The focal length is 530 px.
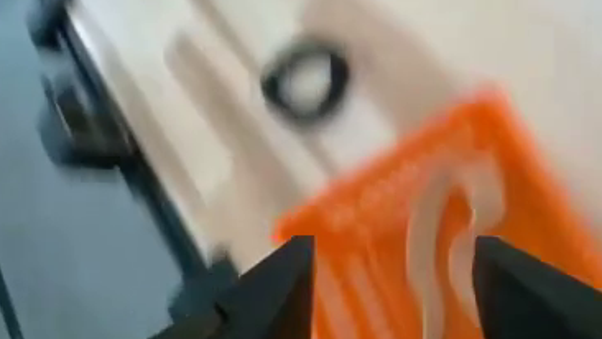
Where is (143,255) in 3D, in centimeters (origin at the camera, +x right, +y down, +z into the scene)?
(-44.6, 24.8, 157.8)

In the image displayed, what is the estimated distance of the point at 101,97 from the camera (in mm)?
423

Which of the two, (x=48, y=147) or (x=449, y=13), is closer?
(x=449, y=13)

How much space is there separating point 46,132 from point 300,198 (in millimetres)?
178

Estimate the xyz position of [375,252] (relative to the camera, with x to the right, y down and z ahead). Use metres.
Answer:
(0.037, 0.041, 0.262)

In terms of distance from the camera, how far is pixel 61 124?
1.154 feet

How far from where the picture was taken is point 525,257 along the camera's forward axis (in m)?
0.089

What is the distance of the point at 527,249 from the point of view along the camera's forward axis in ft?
0.738

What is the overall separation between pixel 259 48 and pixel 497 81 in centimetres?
15.2

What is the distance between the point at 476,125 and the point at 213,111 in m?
0.196

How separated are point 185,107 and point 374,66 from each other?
0.143 meters

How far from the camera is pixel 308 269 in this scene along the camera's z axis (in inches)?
3.67

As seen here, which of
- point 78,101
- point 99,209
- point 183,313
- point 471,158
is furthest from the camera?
point 99,209

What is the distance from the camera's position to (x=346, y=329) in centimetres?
22.9

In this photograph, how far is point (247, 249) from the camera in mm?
318

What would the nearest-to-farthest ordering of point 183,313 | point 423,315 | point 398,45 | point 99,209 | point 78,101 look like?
point 423,315
point 398,45
point 183,313
point 78,101
point 99,209

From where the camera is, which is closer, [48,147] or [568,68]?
[568,68]

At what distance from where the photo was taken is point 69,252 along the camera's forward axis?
70.92 inches

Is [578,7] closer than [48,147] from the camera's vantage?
Yes

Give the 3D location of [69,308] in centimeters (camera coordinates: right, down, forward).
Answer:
(-72.4, 43.8, 174.9)

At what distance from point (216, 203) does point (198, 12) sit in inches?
5.28

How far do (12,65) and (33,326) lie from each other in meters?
1.043

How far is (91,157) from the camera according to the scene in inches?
13.97
